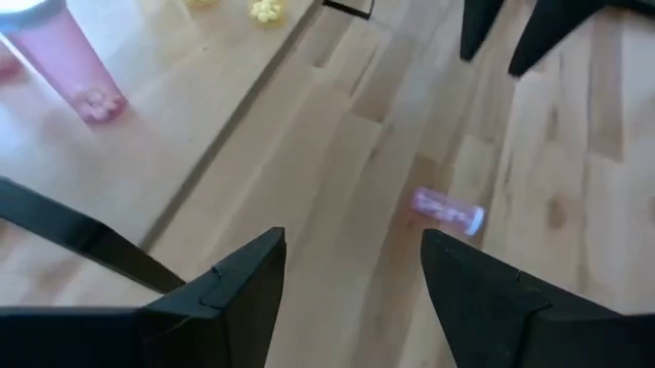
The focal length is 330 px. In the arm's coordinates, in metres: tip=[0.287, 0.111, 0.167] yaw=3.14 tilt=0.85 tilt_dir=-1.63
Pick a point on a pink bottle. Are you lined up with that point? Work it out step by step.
Pink bottle: at (39, 27)
Spot straight below the gripper: (328, 318)
Error right in the picture ≈ -0.114 m
Error up in the picture ≈ 0.070 m
Picture right, in the arm's axes = (cos(yaw), sin(yaw)) = (cos(3.14), sin(3.14)) = (-1.000, 0.002)
Picture up, in the arm's axes = (-sin(yaw), cos(yaw)) = (-0.002, -1.000)
Move = error right × picture right + error up × picture up = -0.114 × (-1.000, 0.002) + 0.070 × (-0.002, -1.000) = (0.114, -0.070) m
Goal = tip + move = (0.287, 0.111) + (0.114, -0.070) = (0.401, 0.041) m
Distance to move = √(0.114² + (-0.070)²) = 0.134 m
Lined up (within 0.02 m)? 0.134 ≥ 0.02, so no
